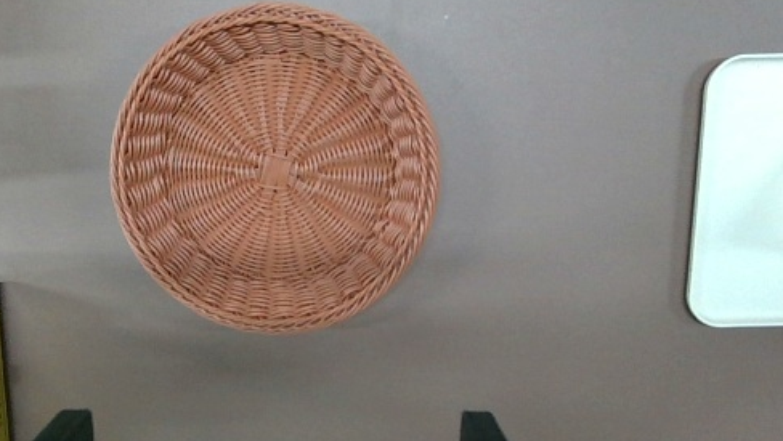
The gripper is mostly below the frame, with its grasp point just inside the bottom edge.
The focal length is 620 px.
The approach depth from the fingertips to the basket located at (275, 167) is about 44.0 centimetres.
The off-center distance of the basket located at (275, 167) from the gripper centerline is 3.6 centimetres to the left.
The up/down offset of the basket located at (275, 167) from the tool axis, in the end effector's frame, is 3.1 centimetres up.
